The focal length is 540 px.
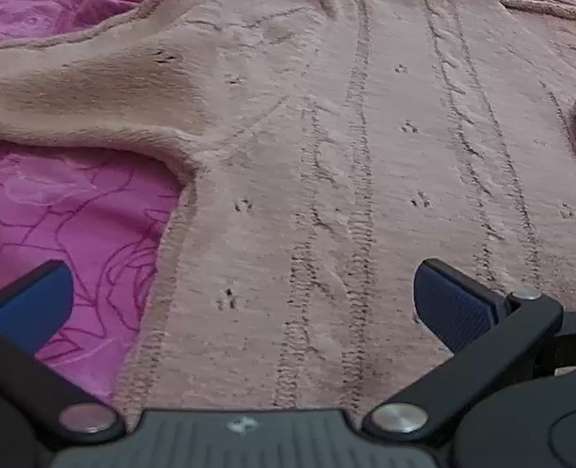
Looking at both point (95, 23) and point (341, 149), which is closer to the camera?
point (341, 149)

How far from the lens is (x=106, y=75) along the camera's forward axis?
0.23 m

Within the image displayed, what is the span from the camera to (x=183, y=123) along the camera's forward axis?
231 millimetres

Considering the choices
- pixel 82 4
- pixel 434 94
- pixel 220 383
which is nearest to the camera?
pixel 220 383

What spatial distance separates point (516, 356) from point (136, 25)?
0.895 ft

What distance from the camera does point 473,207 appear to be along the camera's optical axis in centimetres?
21.9

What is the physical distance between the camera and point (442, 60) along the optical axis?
0.958 feet

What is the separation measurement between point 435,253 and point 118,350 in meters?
0.12

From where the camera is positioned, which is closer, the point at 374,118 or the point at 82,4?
the point at 374,118

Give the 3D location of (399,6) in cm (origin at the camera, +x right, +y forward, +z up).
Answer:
(7.7, 32.5, 14.8)

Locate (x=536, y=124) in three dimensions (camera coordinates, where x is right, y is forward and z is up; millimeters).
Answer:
(134, 260, 53)

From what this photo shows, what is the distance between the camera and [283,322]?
18.5 centimetres

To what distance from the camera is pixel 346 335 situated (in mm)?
184

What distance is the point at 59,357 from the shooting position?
17.1 cm

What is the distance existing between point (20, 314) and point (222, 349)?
0.08 meters

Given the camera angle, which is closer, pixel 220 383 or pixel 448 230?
pixel 220 383

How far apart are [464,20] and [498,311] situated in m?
0.28

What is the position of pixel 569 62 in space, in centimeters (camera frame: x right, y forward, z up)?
(18.6, 30.0, 10.2)

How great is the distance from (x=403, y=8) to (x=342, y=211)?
0.18 m

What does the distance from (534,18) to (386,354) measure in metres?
0.28

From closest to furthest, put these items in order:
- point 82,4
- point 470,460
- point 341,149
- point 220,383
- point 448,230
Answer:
point 470,460, point 220,383, point 448,230, point 341,149, point 82,4

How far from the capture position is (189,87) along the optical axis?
0.775 feet

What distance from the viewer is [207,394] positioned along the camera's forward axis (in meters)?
0.17
